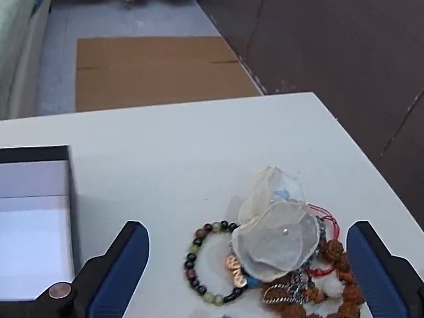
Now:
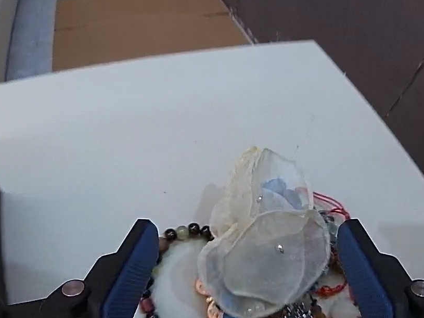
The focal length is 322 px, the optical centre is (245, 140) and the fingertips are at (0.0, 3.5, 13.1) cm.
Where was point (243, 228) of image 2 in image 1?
[260, 216]
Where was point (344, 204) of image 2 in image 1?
[332, 214]
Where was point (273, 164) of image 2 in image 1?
[281, 179]
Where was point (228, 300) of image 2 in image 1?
[251, 265]
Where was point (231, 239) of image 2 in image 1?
[252, 224]
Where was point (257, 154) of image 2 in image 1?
[271, 171]
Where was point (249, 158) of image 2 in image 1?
[266, 173]
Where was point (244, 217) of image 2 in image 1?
[262, 209]
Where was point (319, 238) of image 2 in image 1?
[311, 226]
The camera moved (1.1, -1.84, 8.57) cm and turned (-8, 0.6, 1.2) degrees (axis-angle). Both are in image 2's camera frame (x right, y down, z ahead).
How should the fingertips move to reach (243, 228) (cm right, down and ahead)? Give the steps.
Match in image 1: (260, 216)
Lens distortion: small
Corrected for the turn = (260, 216) rotated by (8, -0.6, -1.2) degrees = (257, 169)
Disparity in y = 169 − 228 = -59 px
Pixels from centre = 169 − 140 = 29 px
Depth = (focal length × move down − pixels from centre × move ahead) / disparity = (322 × (-1.84) − 29 × 8.57) / (-59) = (-592.48 − 248.53) / (-59) = -841.01 / (-59) = 14.3 cm
Right of the camera = (x − centre x) × depth / focal length = (243 − 245) × 14.3 / 322 = -0.1 cm
Down from the camera = (y − centre y) × depth / focal length = (228 − 140) × 14.3 / 322 = 3.9 cm
Offset = (right, down, depth) − fingertips = (-0.1, 3.9, 14.3) − (0.0, 3.5, 13.1) = (-0.1, 0.4, 1.2) cm
If I closed now, would that point be between the fingertips? maybe
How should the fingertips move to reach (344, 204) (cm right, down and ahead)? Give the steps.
Match in image 1: (332, 214)
Lens distortion: small
Corrected for the turn = (332, 214) rotated by (8, -0.6, -1.2) degrees = (328, 166)
Disparity in y = 166 − 204 = -38 px
Pixels from centre = 166 − 140 = 26 px
Depth = (focal length × move down − pixels from centre × move ahead) / disparity = (322 × (-1.84) − 26 × 8.57) / (-38) = (-592.48 − 222.82) / (-38) = -815.3 / (-38) = 21.5 cm
Right of the camera ≈ 6.9 cm
Down from the camera ≈ 4.5 cm
Offset = (right, down, depth) − fingertips = (6.9, 4.5, 21.5) − (0.0, 3.5, 13.1) = (6.9, 1.0, 8.4) cm
If I closed now, would that point be between the fingertips? no
